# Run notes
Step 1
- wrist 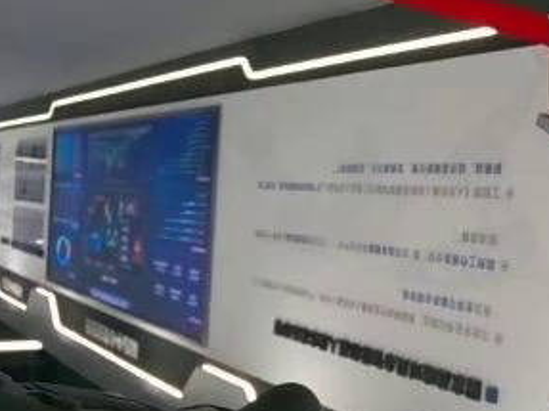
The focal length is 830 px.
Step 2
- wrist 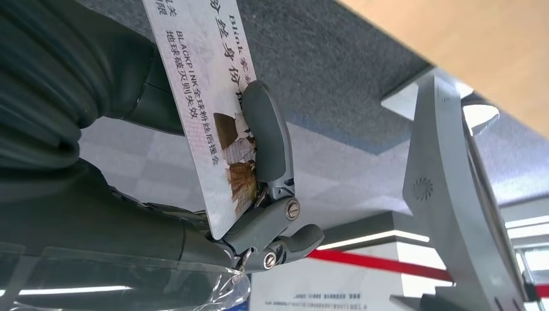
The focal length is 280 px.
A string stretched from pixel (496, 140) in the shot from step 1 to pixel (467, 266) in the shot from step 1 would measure 56 cm.
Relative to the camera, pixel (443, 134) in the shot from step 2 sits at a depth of 114 cm.
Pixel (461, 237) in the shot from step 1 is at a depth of 354 cm.
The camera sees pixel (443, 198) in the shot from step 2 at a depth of 105 cm.
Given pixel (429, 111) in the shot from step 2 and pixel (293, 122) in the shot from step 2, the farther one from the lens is pixel (293, 122) in the shot from step 2.
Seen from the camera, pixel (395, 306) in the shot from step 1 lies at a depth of 382 cm.
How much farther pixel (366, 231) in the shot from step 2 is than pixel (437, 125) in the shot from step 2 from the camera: 217 cm.
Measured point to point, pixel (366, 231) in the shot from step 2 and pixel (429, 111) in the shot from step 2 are 242 cm apart.
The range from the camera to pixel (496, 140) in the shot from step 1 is 345 cm.
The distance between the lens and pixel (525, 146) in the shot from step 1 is 333 cm.
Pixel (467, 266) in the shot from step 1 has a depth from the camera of 349 cm.
